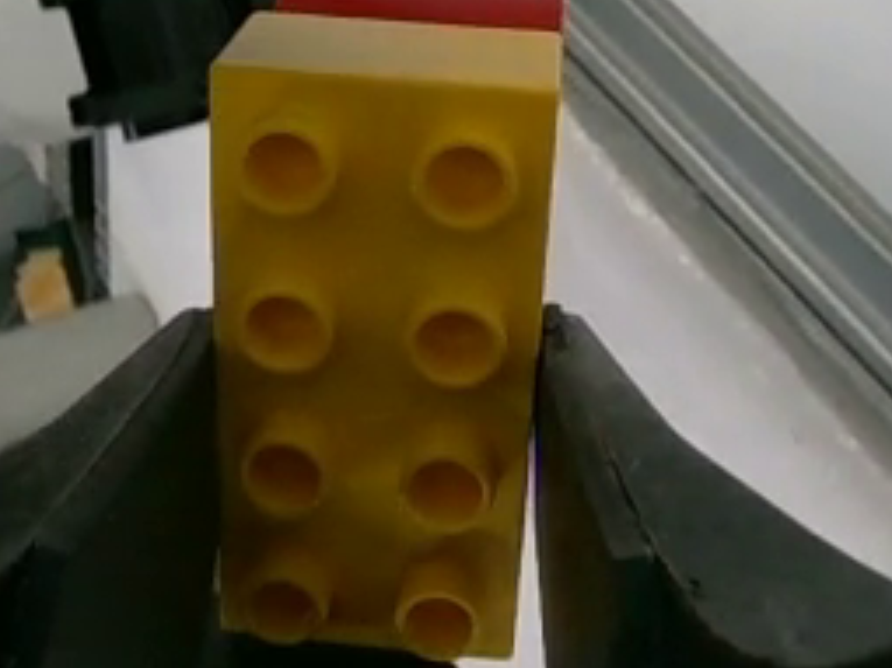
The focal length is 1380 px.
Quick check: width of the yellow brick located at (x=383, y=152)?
Just about 3.0 centimeters.
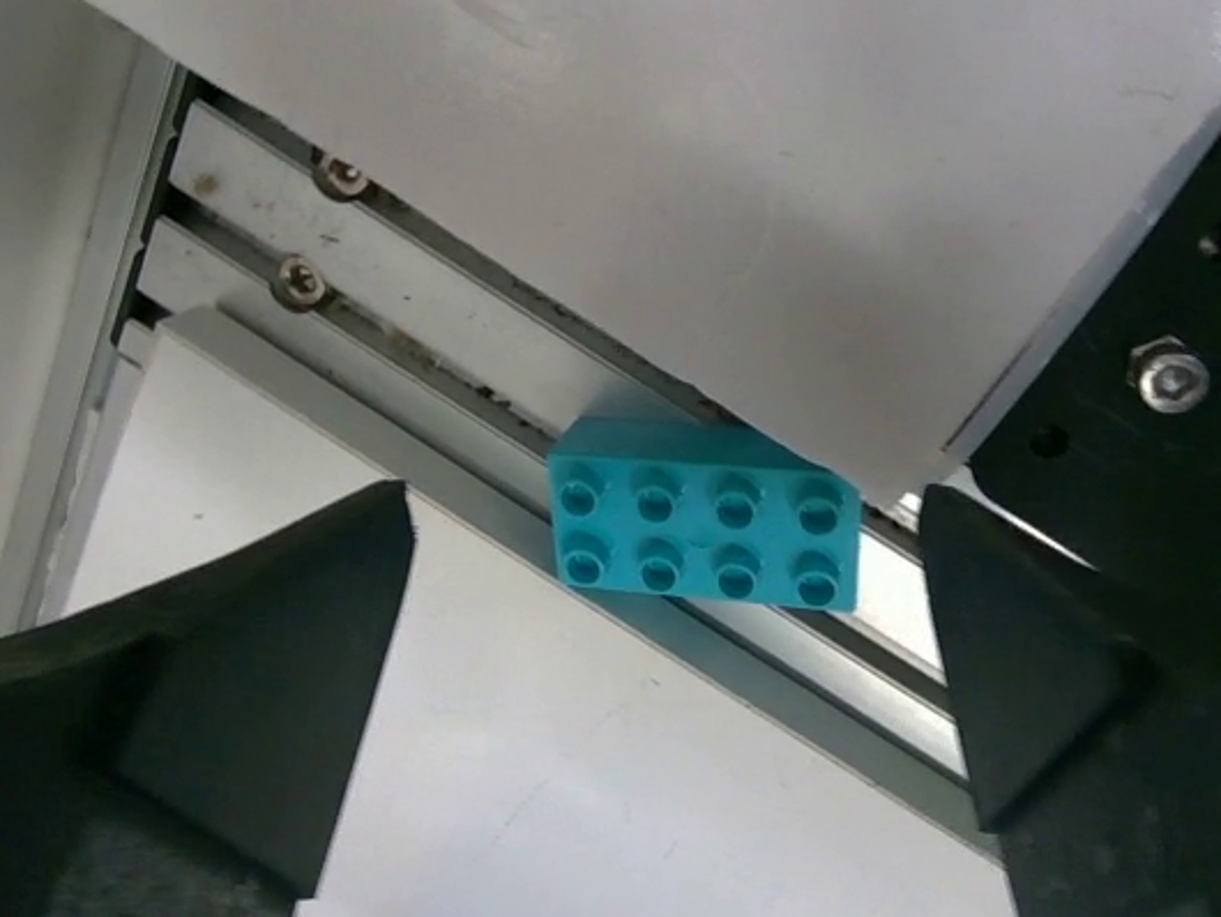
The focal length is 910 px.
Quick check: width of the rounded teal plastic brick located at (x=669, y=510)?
Just about 3.5 centimeters.
